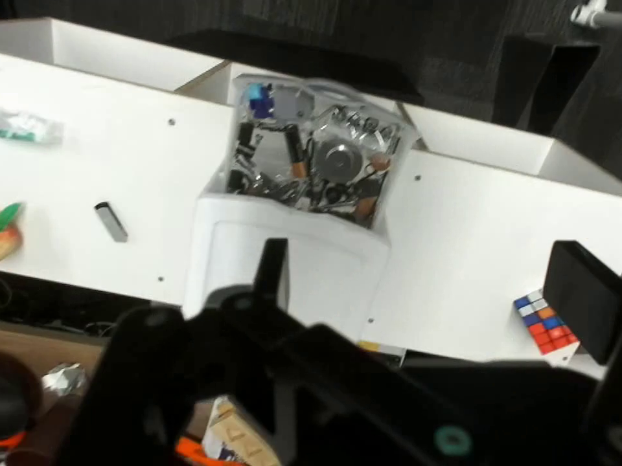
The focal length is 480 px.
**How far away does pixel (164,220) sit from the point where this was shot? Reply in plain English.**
0.619 m from the camera.

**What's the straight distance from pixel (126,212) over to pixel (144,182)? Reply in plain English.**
Somewhere around 0.051 m.

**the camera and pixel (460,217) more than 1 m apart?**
No

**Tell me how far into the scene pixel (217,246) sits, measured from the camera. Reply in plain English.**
Pixel (217,246) sits about 0.437 m away.

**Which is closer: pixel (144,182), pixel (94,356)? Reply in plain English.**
Going with pixel (144,182).

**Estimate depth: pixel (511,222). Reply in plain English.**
0.595 m from the camera.

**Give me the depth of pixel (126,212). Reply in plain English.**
The camera is 0.616 m from pixel (126,212).

